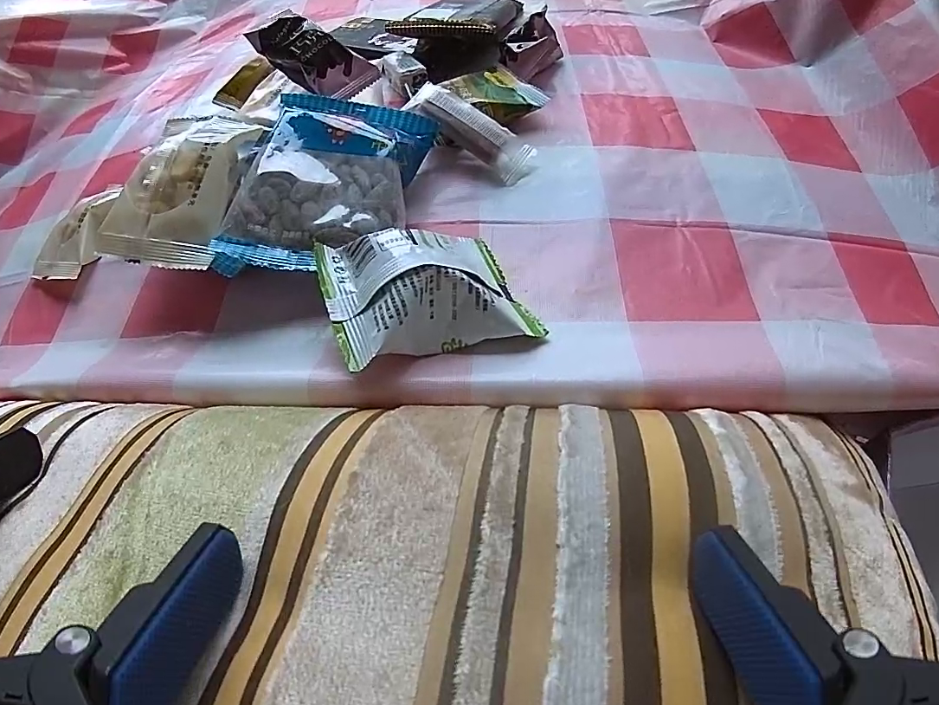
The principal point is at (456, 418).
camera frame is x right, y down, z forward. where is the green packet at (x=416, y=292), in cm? -1.6, -2.7, 17.2
